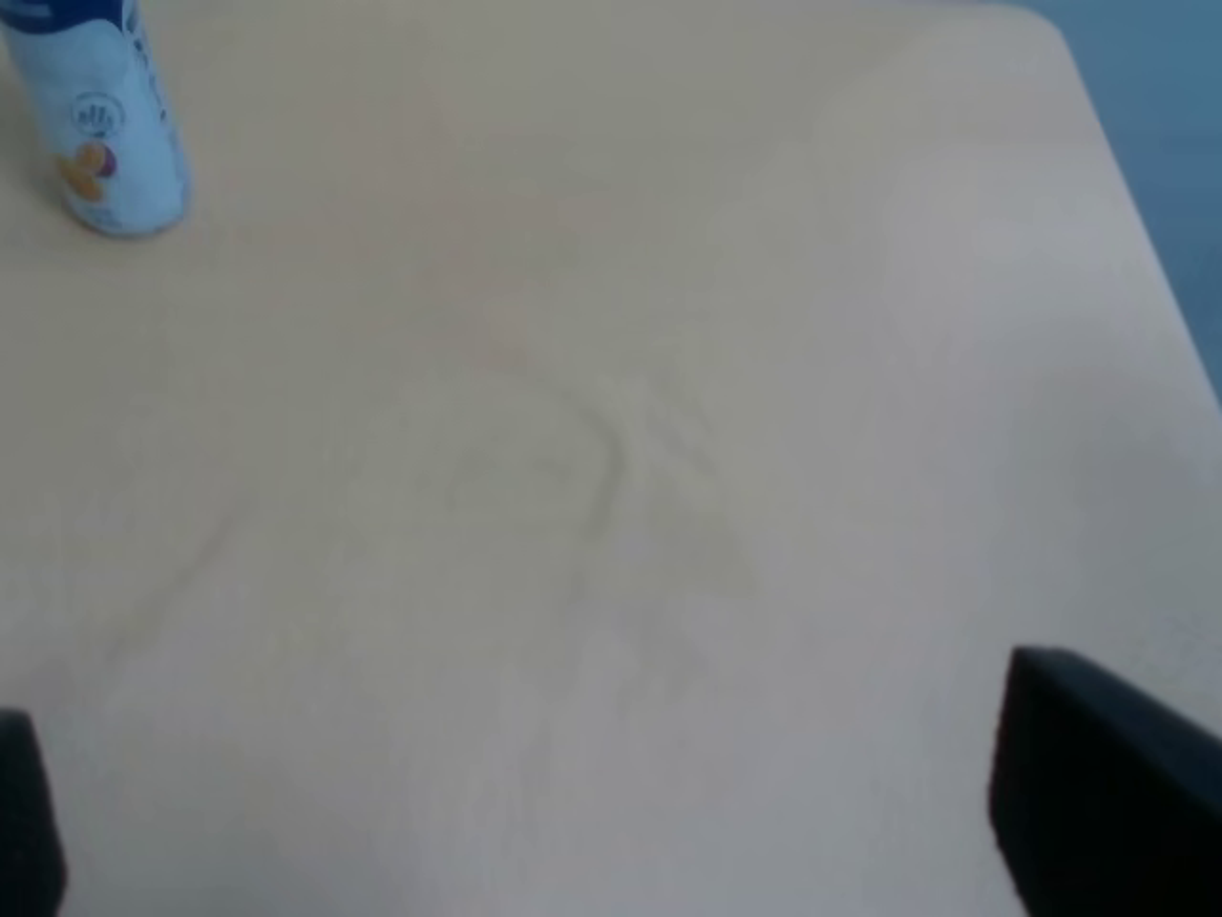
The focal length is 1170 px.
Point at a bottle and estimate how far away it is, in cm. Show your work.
Position in the image: (96, 115)
Edges: (38, 129), (164, 90)
Span in the image = √((164 − 38)² + (129 − 90)²) = 132 px
Physical span ≈ 4.9 cm
Depth = focal length × physical span / span in the image = 1170 × 4.9 / 132 = 43.4 cm
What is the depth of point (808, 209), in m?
0.538
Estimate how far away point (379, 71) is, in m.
0.573
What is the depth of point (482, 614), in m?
0.409
